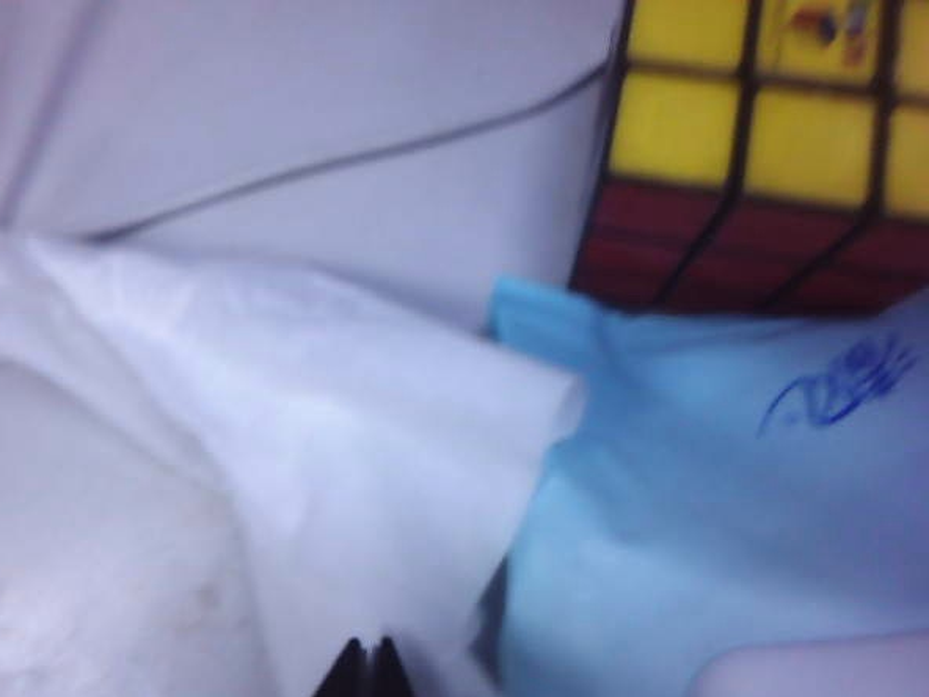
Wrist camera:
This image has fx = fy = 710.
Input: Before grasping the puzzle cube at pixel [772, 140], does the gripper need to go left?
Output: No
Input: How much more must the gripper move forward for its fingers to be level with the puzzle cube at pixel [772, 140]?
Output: Approx. 1.7 inches
